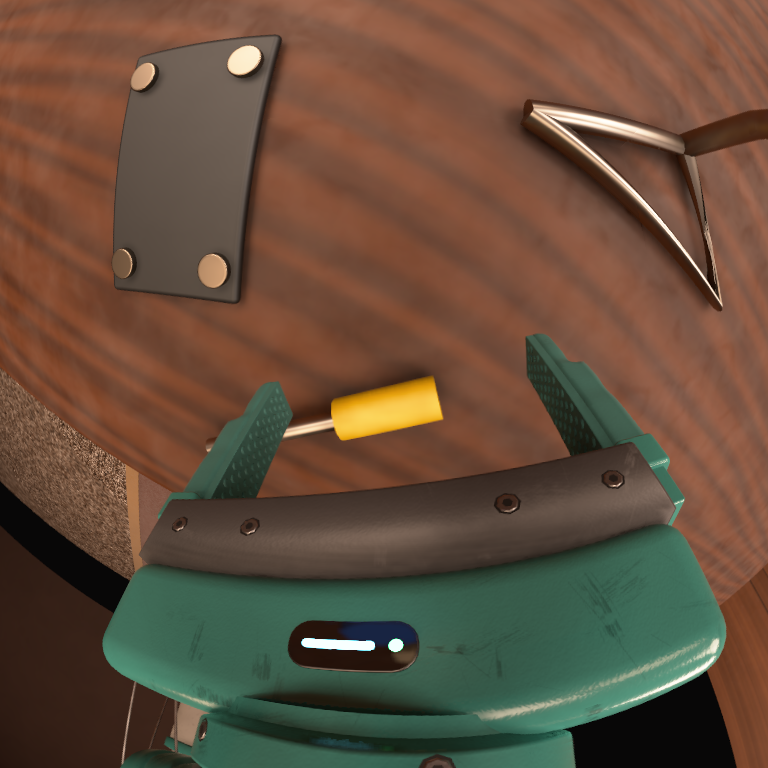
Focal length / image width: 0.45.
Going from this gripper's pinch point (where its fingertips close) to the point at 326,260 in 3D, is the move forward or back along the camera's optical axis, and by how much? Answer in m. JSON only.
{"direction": "forward", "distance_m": 0.025}

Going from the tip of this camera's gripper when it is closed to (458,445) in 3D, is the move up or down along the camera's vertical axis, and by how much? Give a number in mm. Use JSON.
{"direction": "down", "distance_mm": 44}

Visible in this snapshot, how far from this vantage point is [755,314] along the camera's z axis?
0.17 metres

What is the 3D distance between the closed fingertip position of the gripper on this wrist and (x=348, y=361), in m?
0.06

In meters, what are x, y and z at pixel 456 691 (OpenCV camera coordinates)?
(0.009, 0.038, 0.030)

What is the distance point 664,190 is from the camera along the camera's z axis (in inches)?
5.54

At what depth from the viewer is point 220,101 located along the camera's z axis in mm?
128

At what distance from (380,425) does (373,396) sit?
0.02 m

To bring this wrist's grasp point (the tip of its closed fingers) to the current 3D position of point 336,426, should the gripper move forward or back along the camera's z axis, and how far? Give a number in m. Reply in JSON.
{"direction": "forward", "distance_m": 0.043}

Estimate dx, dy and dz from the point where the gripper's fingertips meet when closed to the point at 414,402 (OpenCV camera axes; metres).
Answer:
(0.009, 0.013, 0.035)

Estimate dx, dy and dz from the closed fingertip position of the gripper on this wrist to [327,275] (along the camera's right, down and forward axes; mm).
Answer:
(-38, -56, 29)

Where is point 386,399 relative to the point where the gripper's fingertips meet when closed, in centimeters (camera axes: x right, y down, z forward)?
(-0.6, 1.1, 3.9)

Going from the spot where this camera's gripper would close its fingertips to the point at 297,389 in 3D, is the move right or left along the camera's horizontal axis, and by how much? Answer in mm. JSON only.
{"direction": "left", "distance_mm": 62}

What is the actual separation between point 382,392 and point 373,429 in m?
0.02

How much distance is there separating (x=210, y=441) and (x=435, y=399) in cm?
15.4

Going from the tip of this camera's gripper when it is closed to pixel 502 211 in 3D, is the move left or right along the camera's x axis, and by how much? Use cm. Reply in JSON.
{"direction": "right", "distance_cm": 5.4}

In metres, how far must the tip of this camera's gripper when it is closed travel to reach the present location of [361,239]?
0.08

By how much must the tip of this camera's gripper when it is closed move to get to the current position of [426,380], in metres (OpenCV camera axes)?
(0.016, 0.001, 0.040)

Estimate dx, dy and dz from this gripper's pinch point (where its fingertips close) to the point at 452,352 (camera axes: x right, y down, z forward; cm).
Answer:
(3.2, -1.5, 4.6)

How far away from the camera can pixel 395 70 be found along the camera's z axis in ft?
0.42
